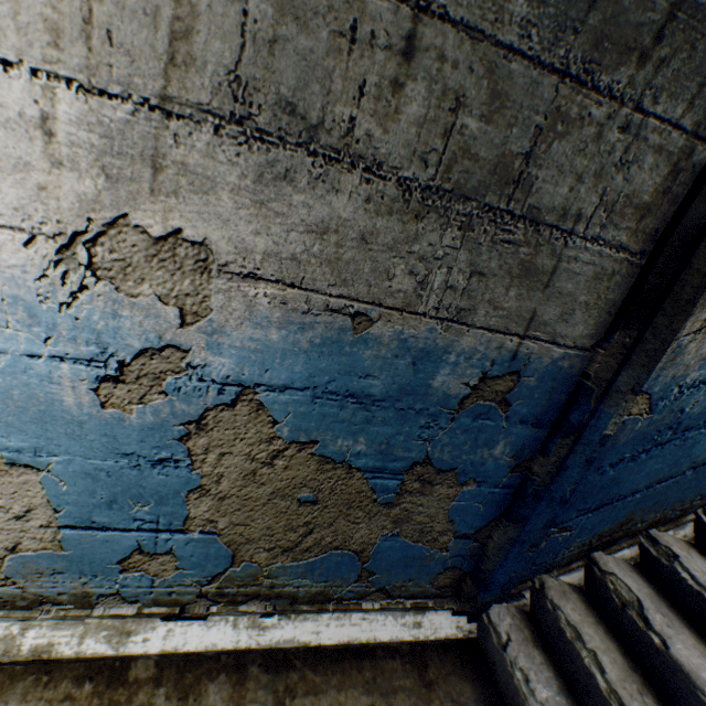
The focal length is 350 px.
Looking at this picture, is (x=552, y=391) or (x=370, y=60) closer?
(x=370, y=60)

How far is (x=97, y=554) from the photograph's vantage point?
4.21 ft

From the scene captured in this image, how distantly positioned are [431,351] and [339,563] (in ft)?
3.41

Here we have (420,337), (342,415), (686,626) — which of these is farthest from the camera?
(686,626)

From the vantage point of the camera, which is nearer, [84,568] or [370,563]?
[84,568]

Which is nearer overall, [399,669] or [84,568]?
[84,568]

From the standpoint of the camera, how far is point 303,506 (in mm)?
1358

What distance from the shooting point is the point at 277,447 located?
1221mm

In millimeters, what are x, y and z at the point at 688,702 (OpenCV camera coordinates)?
(1299, 1350, 1365)

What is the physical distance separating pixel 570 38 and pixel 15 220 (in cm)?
137

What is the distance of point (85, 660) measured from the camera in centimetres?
137

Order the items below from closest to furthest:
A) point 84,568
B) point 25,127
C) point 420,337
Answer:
point 25,127 < point 420,337 < point 84,568

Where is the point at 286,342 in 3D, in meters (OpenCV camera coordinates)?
(-0.20, -0.03, 1.06)

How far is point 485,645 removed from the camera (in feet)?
5.71

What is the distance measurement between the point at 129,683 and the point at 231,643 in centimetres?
37

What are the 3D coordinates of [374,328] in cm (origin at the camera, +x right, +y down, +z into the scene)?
(7, -8, 109)

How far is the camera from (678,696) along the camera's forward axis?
4.58 ft

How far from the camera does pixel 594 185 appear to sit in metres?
1.02

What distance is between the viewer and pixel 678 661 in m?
1.43

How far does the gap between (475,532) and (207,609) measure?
121cm

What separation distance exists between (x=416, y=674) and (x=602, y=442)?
134cm

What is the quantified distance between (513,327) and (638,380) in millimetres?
589

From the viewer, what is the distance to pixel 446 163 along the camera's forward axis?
0.93 meters
